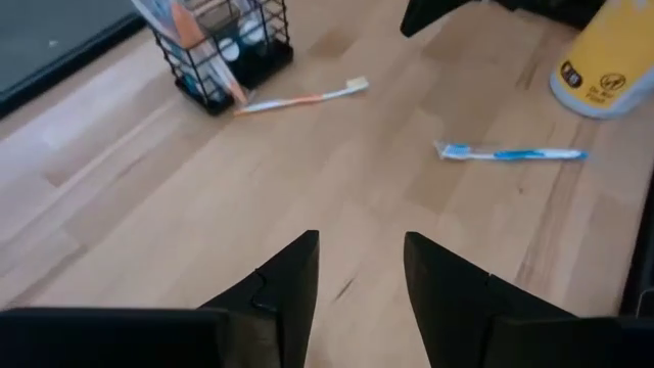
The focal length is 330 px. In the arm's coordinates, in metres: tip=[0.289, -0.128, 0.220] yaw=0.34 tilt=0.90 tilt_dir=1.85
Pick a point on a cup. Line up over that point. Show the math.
Cup: at (610, 56)
Going straight down, the gripper lands at: (323, 337)
Gap right in the picture ≈ 0.325 m
Gap up in the picture ≈ 0.286 m
Picture right, in the arm's axes = (cos(yaw), sin(yaw)) = (cos(0.34), sin(0.34)) = (0.943, 0.333)
Picture up, in the arm's axes = (-sin(yaw), cos(yaw)) = (-0.333, 0.943)
Move = gap right * picture right + gap up * picture up = 0.325 * (0.943, 0.333) + 0.286 * (-0.333, 0.943) = (0.211, 0.378) m
Target = tip + move = (0.289, -0.128) + (0.211, 0.378) = (0.500, 0.250) m
Distance to move = sqrt(0.211^2 + 0.378^2) = 0.433 m
Lined up before the move (within 0.02 m)? 0.433 >= 0.02, so no
